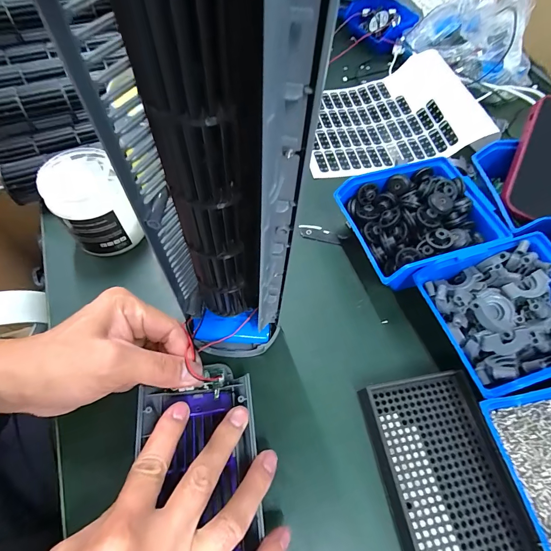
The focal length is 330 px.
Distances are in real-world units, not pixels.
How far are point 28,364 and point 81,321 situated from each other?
39mm

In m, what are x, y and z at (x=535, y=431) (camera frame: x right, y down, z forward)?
(0.209, 0.125, 0.263)

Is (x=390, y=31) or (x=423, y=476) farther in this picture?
(x=390, y=31)

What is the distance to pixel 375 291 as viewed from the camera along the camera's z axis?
1.120 feet

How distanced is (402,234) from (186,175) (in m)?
0.239

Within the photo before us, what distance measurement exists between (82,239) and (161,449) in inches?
8.35

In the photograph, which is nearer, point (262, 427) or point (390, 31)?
point (262, 427)

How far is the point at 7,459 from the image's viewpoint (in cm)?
31.1

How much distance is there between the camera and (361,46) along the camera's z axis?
0.564m

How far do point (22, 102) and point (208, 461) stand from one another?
0.405 m

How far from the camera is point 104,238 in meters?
0.321

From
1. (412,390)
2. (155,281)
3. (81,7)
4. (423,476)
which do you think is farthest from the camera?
(155,281)

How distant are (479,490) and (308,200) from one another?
319mm

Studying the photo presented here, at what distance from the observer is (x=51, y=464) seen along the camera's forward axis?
0.327 m

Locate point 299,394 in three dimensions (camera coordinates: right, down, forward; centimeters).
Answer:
(2.1, 10.5, 28.8)

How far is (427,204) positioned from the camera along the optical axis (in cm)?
31.3

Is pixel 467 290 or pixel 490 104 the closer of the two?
pixel 467 290

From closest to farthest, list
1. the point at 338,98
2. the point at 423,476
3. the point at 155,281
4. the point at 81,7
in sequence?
the point at 81,7
the point at 423,476
the point at 155,281
the point at 338,98

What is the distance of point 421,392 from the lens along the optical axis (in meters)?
0.279

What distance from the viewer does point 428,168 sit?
35.3 centimetres

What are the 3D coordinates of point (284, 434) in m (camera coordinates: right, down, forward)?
(0.007, 0.132, 0.270)

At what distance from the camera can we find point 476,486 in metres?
0.248

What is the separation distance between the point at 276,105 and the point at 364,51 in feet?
1.945
